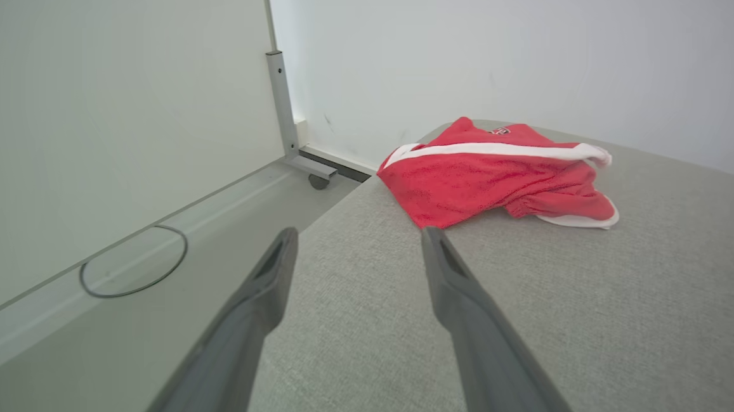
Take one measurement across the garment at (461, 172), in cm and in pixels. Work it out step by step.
Physical size ≈ 18.9 cm
Endpoints: (377, 172), (596, 172)
Size in the image = 596 - 377 = 219 px
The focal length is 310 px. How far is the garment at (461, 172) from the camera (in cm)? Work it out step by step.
Depth = focal length × physical size / size in the image = 310 × 18.9 / 219 = 26.8 cm
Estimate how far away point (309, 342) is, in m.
0.209
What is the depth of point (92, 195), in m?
0.551
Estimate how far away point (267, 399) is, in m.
0.184
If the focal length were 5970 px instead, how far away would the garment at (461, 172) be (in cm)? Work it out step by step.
Depth = focal length × physical size / size in the image = 5970 × 18.9 / 219 = 515.2 cm
